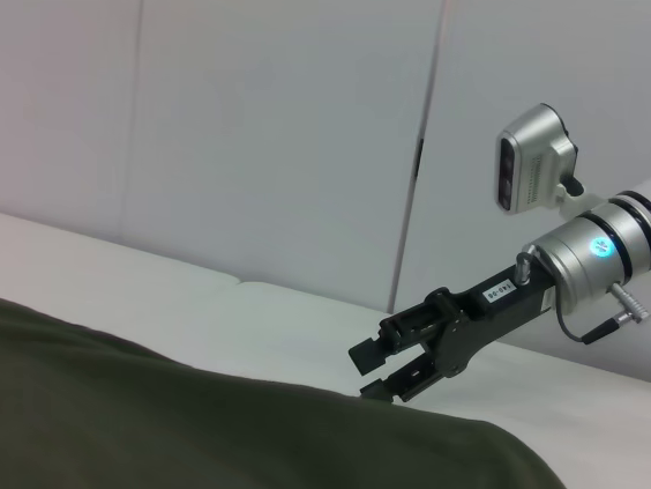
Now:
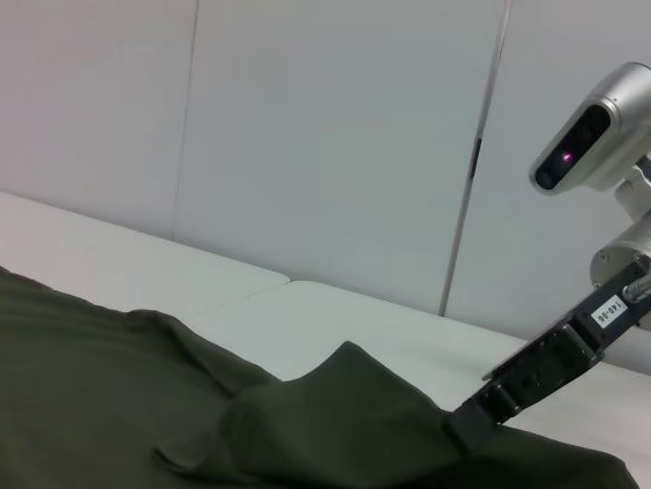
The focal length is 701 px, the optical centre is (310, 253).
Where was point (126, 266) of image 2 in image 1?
[71, 272]
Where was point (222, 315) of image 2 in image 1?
[169, 318]
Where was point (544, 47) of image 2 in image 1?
[481, 50]
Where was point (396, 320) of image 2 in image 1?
[344, 319]
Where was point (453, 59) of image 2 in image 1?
[394, 61]
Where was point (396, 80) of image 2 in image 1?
[340, 82]
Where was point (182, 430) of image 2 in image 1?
[125, 434]
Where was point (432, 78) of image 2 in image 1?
[374, 80]
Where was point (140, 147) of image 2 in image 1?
[85, 151]
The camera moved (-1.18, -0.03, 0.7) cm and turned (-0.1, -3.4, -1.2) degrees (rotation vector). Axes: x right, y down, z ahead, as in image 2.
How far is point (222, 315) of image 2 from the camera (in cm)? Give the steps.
Match in image 1: (169, 318)
Lens distortion: small
Without the rotation = (169, 318) rotated by (0.1, 3.4, 1.2) degrees = (211, 314)
Parallax in x = 211 − 222 = -11 px
Pixels from centre = 211 − 310 = -99 px
Depth = (focal length × move right − pixels from centre × move ahead) ÷ parallax = (701 × (-1.18) − (-99) × 0.7) ÷ (-11) = (-827.18 − (-69.3)) ÷ (-11) = -757.88 ÷ (-11) = 68.9 cm
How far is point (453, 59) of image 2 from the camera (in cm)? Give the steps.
Match in image 1: (394, 61)
Lens distortion: small
Without the rotation = (394, 61) rotated by (0.1, 3.4, 1.2) degrees = (441, 60)
Parallax in x = 441 − 453 = -12 px
Pixels from centre = 441 − 310 = 131 px
Depth = (focal length × move right − pixels from centre × move ahead) ÷ parallax = (701 × (-1.18) − 131 × 0.7) ÷ (-12) = (-827.18 − 91.7) ÷ (-12) = -918.88 ÷ (-12) = 76.6 cm
